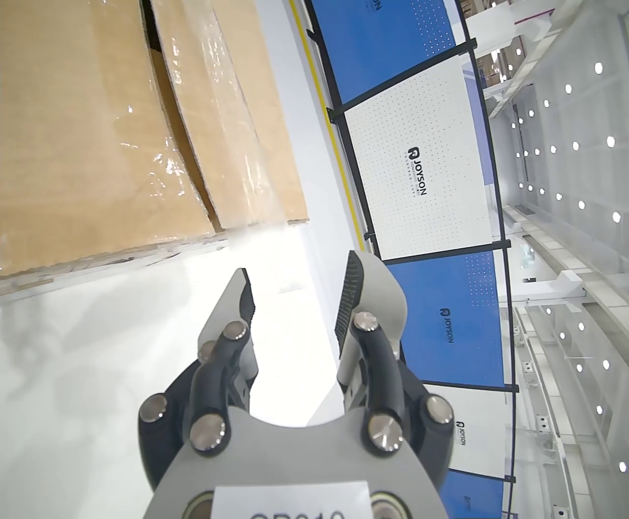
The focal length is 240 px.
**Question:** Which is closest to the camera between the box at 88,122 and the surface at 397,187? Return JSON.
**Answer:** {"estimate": "box at 88,122"}

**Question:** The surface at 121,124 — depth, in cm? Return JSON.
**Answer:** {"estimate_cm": 11.4}

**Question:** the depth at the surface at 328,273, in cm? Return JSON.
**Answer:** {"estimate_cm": 172.3}

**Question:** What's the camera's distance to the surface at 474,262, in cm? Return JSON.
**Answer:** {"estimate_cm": 203.4}

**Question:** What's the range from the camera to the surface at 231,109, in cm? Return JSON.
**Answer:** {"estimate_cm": 16.9}

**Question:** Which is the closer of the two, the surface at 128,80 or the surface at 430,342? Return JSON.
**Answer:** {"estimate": "surface at 128,80"}

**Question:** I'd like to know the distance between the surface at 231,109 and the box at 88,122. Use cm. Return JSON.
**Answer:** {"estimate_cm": 9.2}

